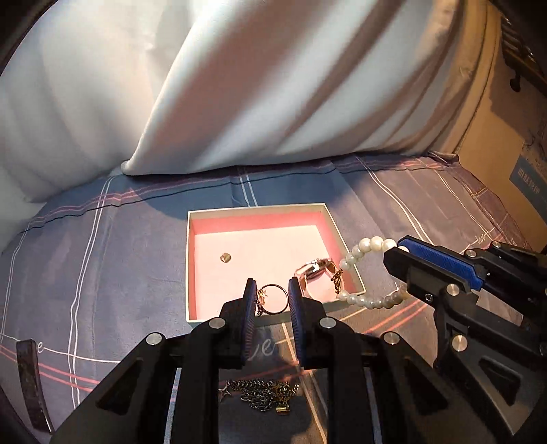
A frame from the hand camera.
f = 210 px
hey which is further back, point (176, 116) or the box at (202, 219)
The box at (202, 219) lies farther out.
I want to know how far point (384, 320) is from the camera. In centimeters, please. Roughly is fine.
Looks like 23 cm.
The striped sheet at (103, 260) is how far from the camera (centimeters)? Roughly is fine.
Looks like 25 cm.
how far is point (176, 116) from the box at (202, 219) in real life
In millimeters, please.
About 141 mm.
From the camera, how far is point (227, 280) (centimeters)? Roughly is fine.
Estimated at 26 cm.
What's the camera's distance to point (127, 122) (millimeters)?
Roughly 267 mm from the viewpoint.
